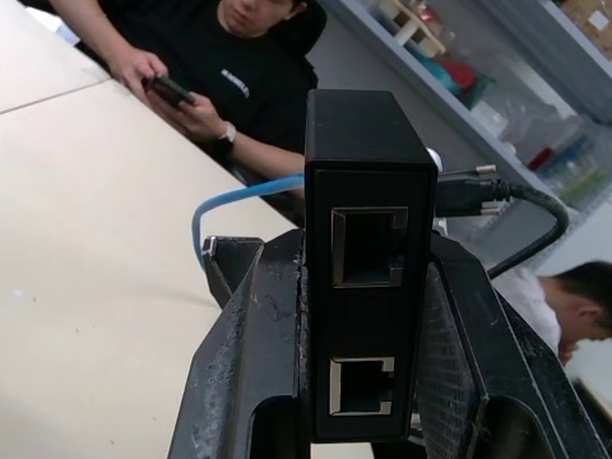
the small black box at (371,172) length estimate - 3 in
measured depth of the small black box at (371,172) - 3 in
